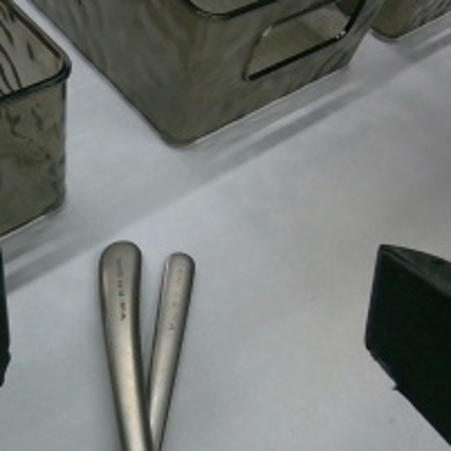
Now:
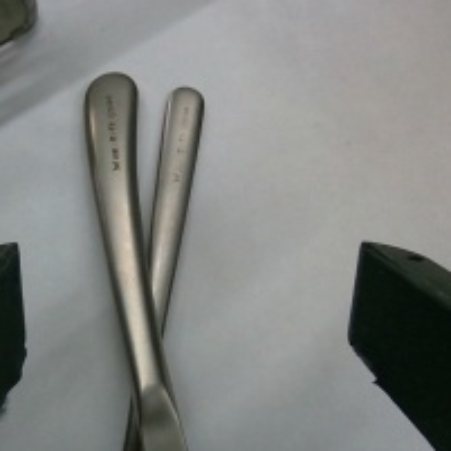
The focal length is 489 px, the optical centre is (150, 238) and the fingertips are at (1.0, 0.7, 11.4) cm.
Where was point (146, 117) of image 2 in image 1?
[148, 276]
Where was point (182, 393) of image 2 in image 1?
out of view
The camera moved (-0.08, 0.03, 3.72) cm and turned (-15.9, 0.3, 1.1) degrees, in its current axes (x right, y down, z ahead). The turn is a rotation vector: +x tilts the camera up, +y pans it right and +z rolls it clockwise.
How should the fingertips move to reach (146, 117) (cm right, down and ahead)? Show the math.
In image 1: (148, 276)
Lens distortion: small
With the camera's turn undone = (148, 276) rotated by (15.9, -0.3, -1.1) degrees = (145, 139)
Shift in y = 139 - 117 = 22 px
Pixels from centre = 139 - 238 = -99 px
Depth = (focal length · move down - pixels from centre · move ahead) / shift = (489 · 0.03 - (-99) · 3.72) / 22 = (14.67 - (-368.28)) / 22 = 382.95 / 22 = 17.4 cm
Right of the camera = (x - centre x) · depth / focal length = (146 - 150) · 17.4 / 489 = -0.1 cm
Down from the camera = (y - centre y) · depth / focal length = (117 - 238) · 17.4 / 489 = -4.3 cm
Offset = (right, down, depth) - fingertips = (-0.1, -4.3, 17.4) - (1.0, 0.7, 11.4) = (-1.1, -5.0, 6.0) cm
Between the fingers? no
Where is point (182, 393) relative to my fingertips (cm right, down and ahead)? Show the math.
In image 1: out of view, so can't triangulate
Estimated depth ≈ 14.5 cm
Right of the camera = (x - centre x) · depth / focal length = (182 - 150) · 14.5 / 489 = 0.9 cm
Down from the camera = (y - centre y) · depth / focal length = (393 - 238) · 14.5 / 489 = 4.6 cm
Offset = (right, down, depth) - fingertips = (0.9, 4.6, 14.5) - (1.0, 0.7, 11.4) = (-0.1, 3.9, 3.1) cm
Between the fingers? no
